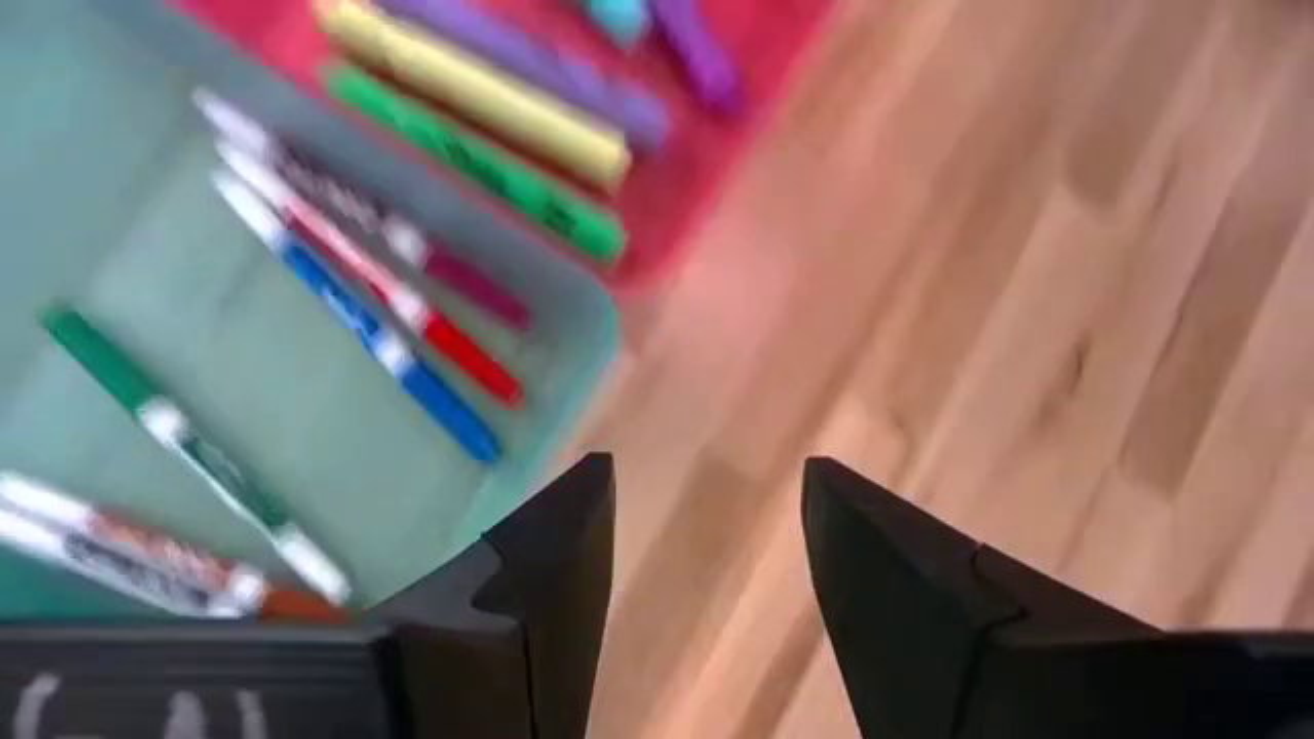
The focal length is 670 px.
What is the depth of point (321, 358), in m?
0.240
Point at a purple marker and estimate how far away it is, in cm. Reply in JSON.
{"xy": [612, 99], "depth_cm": 24.6}
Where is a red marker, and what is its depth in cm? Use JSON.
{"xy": [432, 325], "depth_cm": 24.0}
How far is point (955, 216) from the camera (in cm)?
29.5
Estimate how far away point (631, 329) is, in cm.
26.4
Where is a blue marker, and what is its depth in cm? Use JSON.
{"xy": [436, 397], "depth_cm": 24.0}
